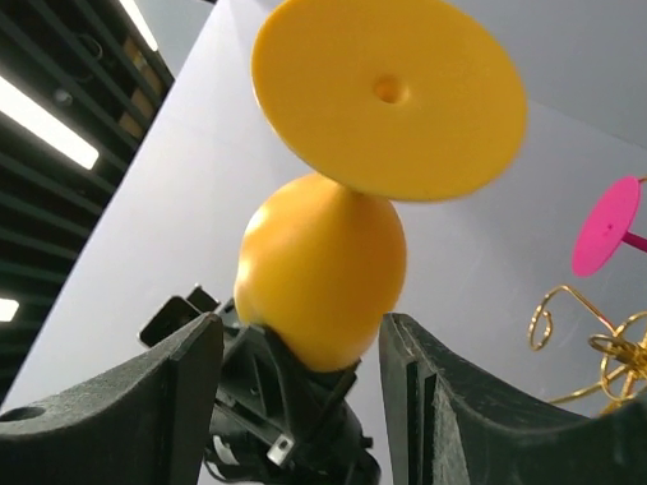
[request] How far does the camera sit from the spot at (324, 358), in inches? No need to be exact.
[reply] Looks like 9 in.
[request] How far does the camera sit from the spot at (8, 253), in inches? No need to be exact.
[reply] Looks like 94 in.
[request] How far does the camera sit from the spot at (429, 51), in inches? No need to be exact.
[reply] Looks like 5 in.
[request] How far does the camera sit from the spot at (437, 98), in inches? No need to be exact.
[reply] Looks like 5 in.
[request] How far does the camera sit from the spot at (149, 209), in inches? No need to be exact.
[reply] Looks like 35 in.
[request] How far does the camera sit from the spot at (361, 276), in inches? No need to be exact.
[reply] Looks like 8 in.
